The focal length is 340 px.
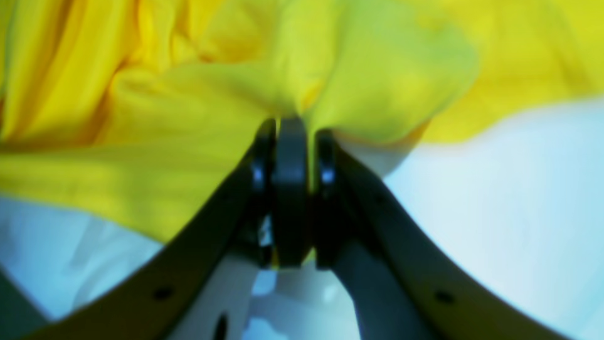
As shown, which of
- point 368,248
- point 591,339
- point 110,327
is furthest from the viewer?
point 591,339

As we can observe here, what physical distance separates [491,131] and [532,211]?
51mm

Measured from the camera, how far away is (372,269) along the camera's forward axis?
74mm

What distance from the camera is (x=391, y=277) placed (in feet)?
0.208

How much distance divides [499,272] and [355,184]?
0.158 metres

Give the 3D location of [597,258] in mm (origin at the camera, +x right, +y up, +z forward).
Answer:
(161, -49, 185)

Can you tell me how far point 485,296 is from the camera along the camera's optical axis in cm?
5.9

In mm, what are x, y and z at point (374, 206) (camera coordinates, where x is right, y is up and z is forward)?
(17, -8, 80)

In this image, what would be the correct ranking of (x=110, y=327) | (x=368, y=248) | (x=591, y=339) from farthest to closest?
(x=591, y=339), (x=368, y=248), (x=110, y=327)

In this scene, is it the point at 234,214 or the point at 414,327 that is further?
the point at 234,214

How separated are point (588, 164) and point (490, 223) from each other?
0.060 m

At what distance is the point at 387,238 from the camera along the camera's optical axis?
7.0 centimetres

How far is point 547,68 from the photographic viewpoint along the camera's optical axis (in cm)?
17.5

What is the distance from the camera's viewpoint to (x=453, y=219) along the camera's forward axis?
20.5 cm

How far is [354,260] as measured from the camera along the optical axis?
0.085 m

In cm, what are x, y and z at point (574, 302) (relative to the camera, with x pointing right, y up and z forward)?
(15.1, -7.3, 18.7)

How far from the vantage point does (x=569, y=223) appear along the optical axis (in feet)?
0.621

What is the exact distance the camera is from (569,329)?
18.7 centimetres

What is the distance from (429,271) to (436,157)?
159 millimetres

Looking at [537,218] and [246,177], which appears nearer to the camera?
[246,177]

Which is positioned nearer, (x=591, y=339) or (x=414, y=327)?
(x=414, y=327)

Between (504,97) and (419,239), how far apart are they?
0.151 meters

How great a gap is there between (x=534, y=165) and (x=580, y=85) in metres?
0.047
